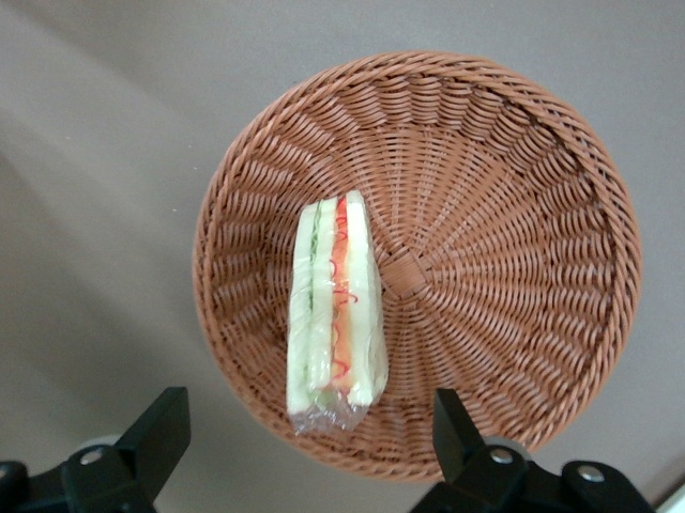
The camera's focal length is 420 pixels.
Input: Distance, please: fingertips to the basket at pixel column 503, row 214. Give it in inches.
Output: 8.0
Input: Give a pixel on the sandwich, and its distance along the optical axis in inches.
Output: column 336, row 311, 9.5 inches
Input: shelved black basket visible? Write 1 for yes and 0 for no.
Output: 0
